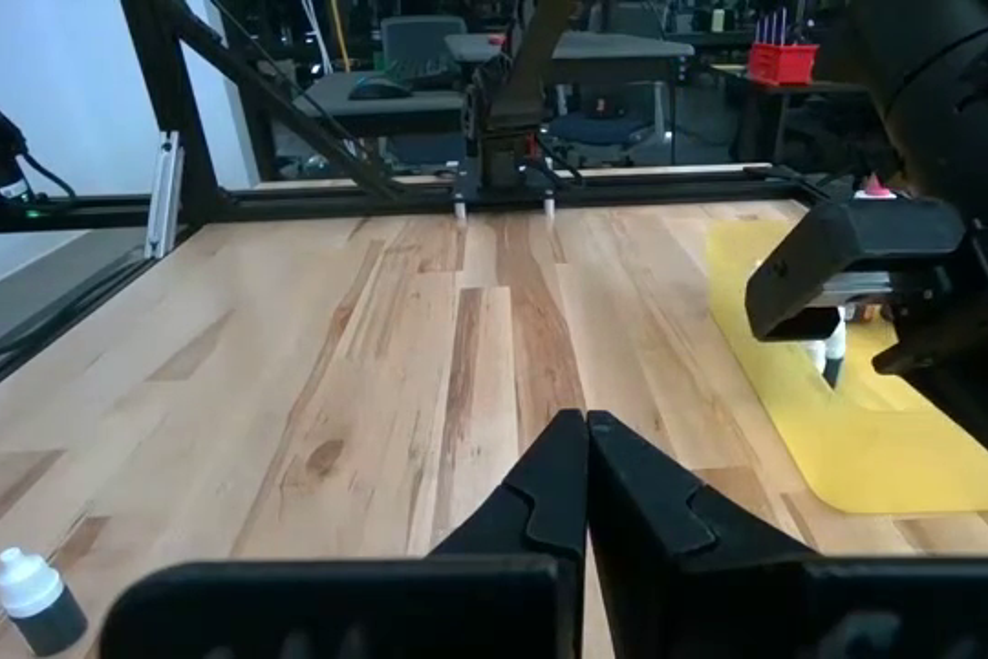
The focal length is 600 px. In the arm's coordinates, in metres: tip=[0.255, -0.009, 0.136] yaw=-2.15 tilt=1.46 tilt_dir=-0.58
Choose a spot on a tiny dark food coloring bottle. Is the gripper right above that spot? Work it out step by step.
Tiny dark food coloring bottle: pixel (41, 606)
Going straight down, the gripper lands: below the picture
Gap right in the picture ≈ -0.205 m
Gap up in the picture ≈ 0.067 m
Picture right, in the arm's axes = (cos(yaw), sin(yaw)) = (cos(-2.15), sin(-2.15)) = (-0.547, -0.837)
Picture up, in the arm's axes = (-sin(yaw), cos(yaw)) = (0.837, -0.547)
Move = gap right · picture right + gap up · picture up = -0.205 · (-0.547, -0.837) + 0.067 · (0.837, -0.547) = (0.168, 0.135) m
Target = tip + move = (0.255, -0.009) + (0.168, 0.135) = (0.423, 0.126) m
Distance to move = √(0.168² + 0.135²) = 0.216 m
Lined up (within 0.02 m)? 0.216 ≥ 0.02, so no
